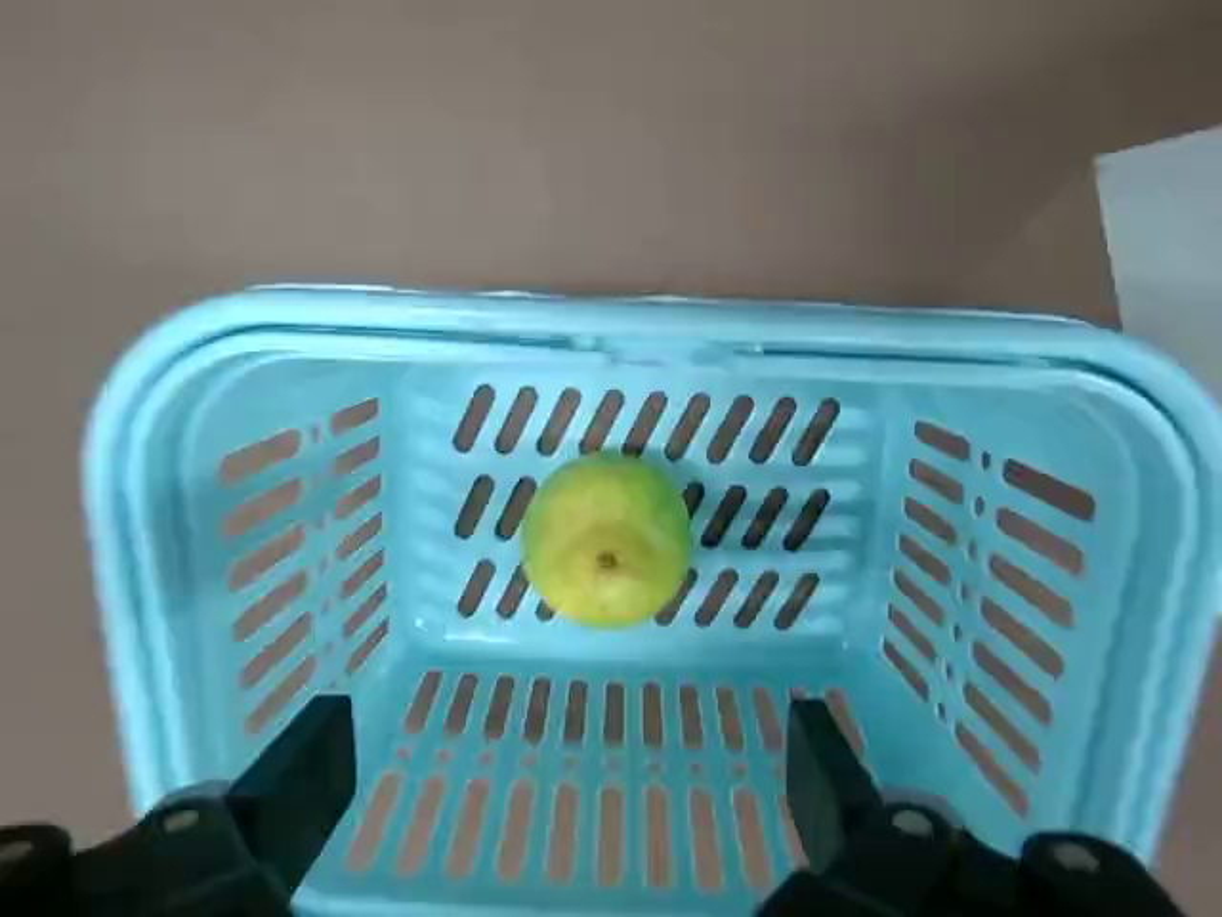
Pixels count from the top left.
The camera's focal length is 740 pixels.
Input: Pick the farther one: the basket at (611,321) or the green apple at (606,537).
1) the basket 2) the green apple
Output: 2
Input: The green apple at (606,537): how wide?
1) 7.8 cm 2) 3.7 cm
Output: 1
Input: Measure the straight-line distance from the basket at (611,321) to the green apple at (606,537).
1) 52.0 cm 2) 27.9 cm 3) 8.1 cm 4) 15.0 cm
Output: 4
